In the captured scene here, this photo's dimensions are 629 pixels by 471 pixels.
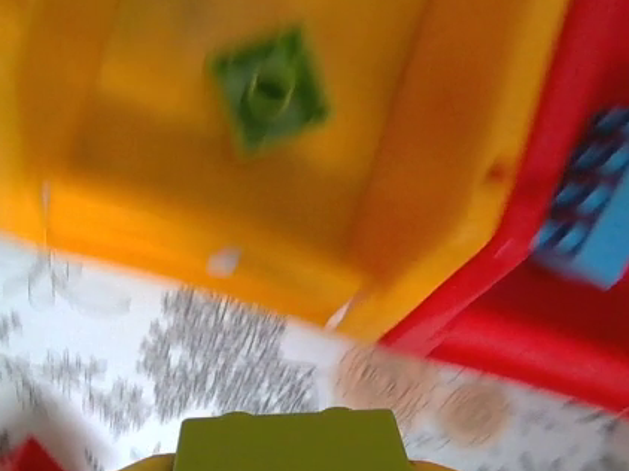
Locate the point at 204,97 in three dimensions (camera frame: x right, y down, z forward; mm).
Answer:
(-37, -46, 197)

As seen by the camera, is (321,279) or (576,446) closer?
(321,279)

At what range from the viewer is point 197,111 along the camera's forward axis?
0.196 metres

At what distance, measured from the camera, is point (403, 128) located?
0.639 feet

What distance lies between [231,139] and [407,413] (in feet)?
0.409

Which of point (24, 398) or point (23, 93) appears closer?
point (23, 93)

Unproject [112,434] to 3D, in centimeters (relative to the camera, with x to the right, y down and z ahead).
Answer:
(-7.2, 7.1, 19.9)

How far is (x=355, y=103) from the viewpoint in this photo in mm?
209

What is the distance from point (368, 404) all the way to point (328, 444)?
151 mm

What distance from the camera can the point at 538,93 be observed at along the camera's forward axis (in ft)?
0.469

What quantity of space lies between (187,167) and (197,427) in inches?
5.10

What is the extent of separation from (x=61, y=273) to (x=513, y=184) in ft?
0.473

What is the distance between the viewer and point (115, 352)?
0.198 m

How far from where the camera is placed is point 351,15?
207mm

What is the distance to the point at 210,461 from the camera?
0.074 meters

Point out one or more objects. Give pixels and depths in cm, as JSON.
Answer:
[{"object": "yellow bin", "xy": [188, 234], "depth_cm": 15.9}, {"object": "red bin", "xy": [546, 339], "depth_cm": 18.8}, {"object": "green brick", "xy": [289, 470], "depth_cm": 7.3}, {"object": "blue brick", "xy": [617, 190], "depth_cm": 20.3}]

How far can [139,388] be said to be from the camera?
0.201m

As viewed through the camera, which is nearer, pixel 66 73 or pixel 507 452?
pixel 66 73
